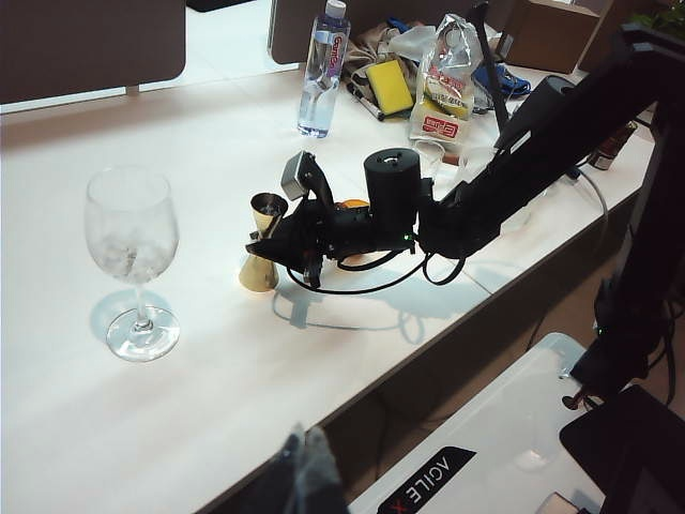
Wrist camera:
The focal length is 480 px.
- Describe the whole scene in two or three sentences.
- A black robotic arm reaches over a white table and holds its gripper at a gold, hourglass-shaped jigger. A stemmed glass with what looks like ice in it stands to the left, and a clear bottle, a yellow sponge-like block and a plastic pouch sit toward the back. At the lower right is a white surface with a black label reading "AGILEX".
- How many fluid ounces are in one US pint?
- There are 16 US fluid ounces in one US pint.
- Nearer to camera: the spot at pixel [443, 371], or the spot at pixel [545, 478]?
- the spot at pixel [545, 478]
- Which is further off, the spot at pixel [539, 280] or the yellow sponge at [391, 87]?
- the spot at pixel [539, 280]
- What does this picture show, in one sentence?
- It shows a black robot arm gripping a gold jigger on a white table, near a stemmed glass and other assorted items.
